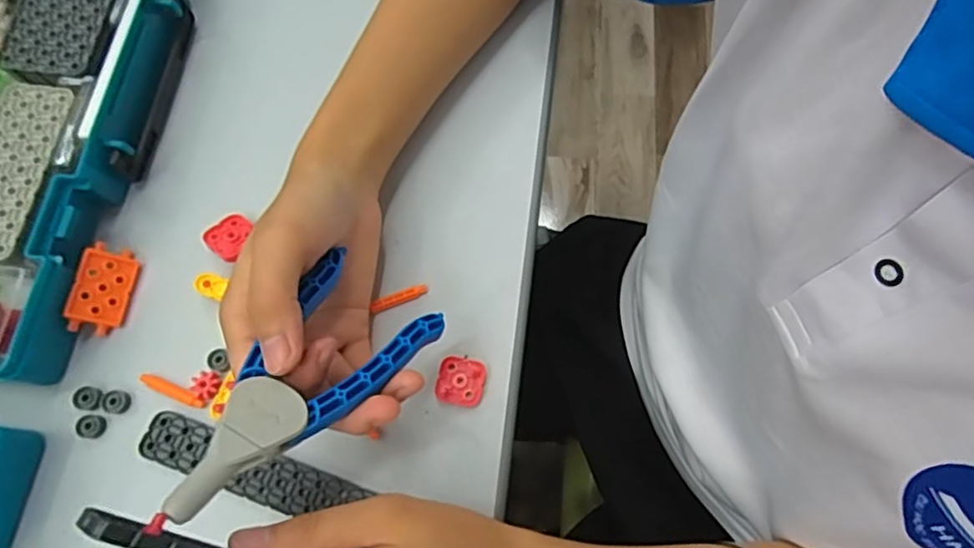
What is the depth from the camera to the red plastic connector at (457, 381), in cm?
34.2
